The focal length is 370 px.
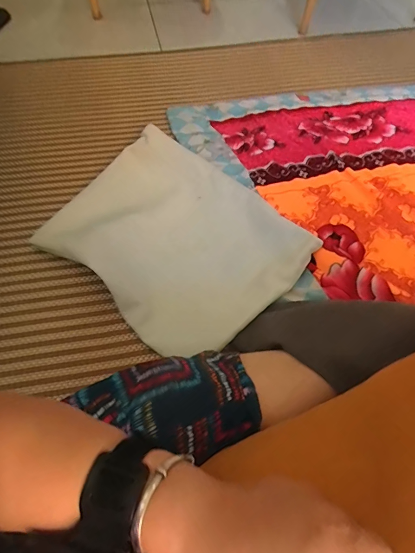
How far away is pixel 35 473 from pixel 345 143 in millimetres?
854

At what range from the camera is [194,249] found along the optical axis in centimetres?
68.1

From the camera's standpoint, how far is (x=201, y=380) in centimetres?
41.4

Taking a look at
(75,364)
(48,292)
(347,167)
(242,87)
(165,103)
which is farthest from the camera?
(242,87)

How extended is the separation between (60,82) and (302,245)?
2.431 feet

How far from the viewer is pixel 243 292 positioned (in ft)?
2.088

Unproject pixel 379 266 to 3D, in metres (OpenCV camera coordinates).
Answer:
(0.302, -0.018, 0.654)

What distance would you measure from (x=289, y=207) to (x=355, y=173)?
0.598ft

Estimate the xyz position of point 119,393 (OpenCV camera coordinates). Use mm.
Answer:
(-94, 125, 395)

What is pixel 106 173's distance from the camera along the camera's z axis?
0.743 metres

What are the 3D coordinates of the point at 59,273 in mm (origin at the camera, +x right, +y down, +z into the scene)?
(-264, -5, 660)

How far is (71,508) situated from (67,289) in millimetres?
456

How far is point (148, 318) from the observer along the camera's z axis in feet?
1.957

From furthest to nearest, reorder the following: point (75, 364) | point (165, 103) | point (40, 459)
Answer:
1. point (165, 103)
2. point (75, 364)
3. point (40, 459)

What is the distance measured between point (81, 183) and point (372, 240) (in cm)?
60.8

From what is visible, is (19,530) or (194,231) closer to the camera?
(19,530)

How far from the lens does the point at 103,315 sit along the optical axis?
62.0 cm

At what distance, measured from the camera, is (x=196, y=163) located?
76.4 centimetres

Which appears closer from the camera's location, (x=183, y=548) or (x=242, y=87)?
(x=183, y=548)

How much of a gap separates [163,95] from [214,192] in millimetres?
378

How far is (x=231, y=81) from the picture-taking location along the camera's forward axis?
1.068 meters

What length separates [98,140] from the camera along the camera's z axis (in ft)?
2.798

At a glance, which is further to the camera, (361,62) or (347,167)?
(361,62)
